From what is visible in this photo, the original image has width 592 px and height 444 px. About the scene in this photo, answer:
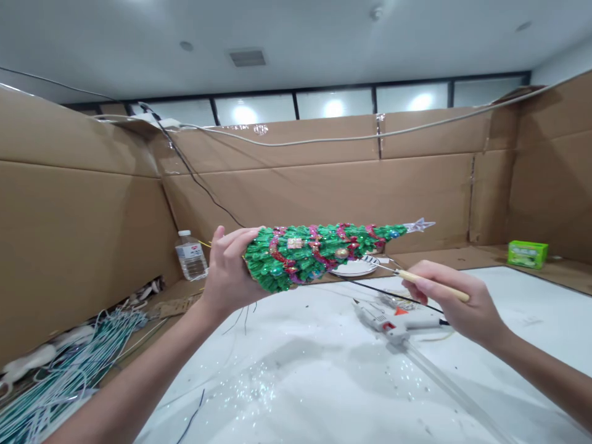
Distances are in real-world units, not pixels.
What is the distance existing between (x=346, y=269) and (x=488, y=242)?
0.593 metres

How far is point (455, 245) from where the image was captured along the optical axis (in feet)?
2.191

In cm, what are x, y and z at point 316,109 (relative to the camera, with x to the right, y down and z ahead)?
(26.1, -185.1, 245.1)

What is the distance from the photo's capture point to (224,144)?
63.4cm

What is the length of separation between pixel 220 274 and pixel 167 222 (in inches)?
22.79

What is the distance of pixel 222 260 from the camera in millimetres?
203

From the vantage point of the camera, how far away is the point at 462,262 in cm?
54.0

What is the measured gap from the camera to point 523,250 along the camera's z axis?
0.473 meters

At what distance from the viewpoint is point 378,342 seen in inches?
11.86

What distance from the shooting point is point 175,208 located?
2.277 ft

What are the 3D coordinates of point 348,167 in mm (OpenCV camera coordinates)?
(177, -240, 637)

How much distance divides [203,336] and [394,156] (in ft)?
2.402

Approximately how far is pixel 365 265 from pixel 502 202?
58.9cm

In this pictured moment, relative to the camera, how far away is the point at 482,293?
0.546 feet

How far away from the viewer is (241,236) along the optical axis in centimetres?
19.9

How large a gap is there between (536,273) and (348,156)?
2.167 feet

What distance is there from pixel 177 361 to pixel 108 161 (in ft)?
1.966

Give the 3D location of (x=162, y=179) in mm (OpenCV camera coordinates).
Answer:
(-426, -181, 674)
